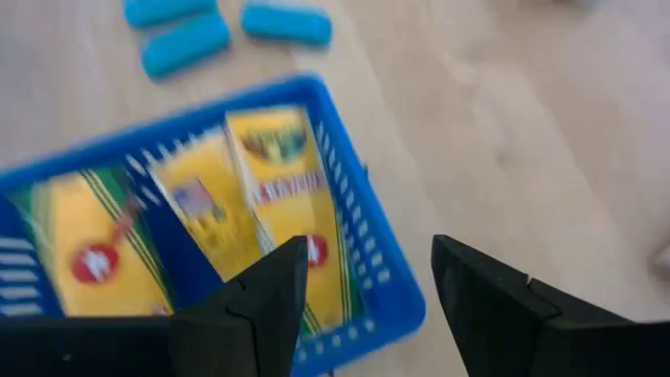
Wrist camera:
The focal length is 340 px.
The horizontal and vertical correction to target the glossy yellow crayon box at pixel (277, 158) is 36 millimeters left and 16 millimeters up.
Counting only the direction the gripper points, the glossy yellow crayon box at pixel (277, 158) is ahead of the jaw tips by 48 millimeters.
